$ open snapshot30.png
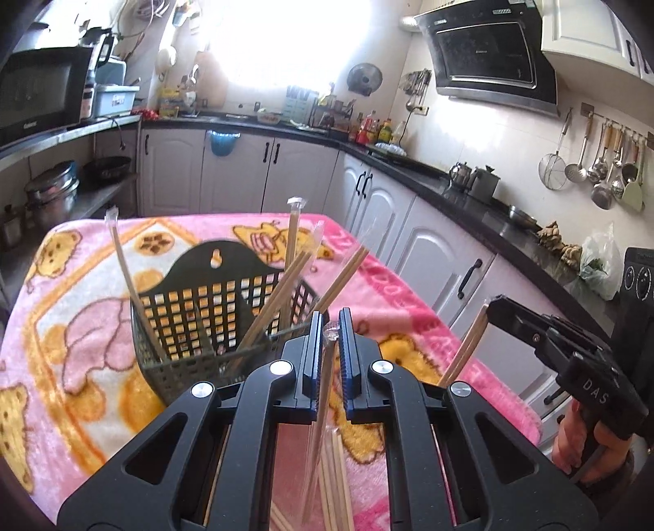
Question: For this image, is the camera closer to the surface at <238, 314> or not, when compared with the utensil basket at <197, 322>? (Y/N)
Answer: N

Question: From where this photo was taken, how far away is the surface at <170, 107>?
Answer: 127.9 centimetres

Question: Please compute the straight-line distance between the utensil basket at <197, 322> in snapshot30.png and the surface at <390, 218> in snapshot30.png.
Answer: 88.8 centimetres

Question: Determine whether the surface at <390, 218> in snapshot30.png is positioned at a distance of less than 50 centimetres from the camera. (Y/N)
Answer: N

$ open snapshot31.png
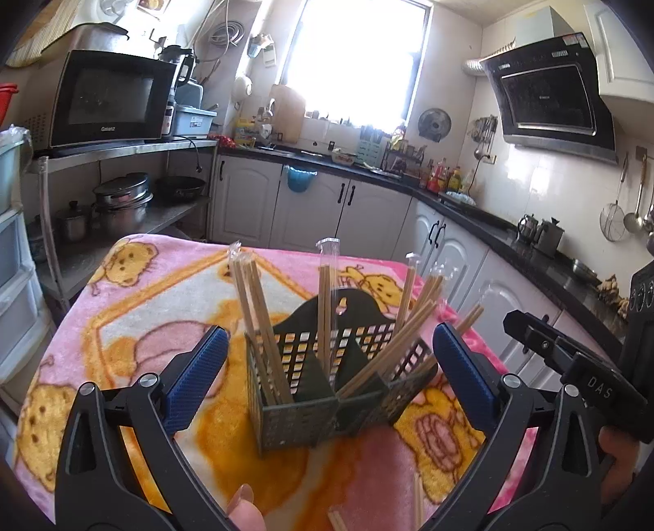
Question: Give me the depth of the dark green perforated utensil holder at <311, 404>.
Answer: 16.6 centimetres

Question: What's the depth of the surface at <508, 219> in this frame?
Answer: 124.6 centimetres

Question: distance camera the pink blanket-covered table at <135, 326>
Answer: 28.5 centimetres

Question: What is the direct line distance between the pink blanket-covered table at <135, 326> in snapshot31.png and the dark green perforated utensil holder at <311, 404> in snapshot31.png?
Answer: 29.6 centimetres

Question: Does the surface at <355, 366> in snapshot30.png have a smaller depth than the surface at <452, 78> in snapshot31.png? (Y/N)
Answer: Y

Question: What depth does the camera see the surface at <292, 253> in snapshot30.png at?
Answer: 26.6 centimetres

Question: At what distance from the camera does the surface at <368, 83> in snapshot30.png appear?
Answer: 167.2 centimetres

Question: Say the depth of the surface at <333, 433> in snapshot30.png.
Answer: 23.1 centimetres

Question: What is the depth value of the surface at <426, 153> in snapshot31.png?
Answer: 184.6 centimetres

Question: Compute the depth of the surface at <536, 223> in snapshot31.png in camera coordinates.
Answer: 87.8 centimetres

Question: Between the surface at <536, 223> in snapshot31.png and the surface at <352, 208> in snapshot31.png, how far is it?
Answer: 106.6 centimetres

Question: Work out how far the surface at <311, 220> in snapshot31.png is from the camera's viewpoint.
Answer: 155.6 centimetres

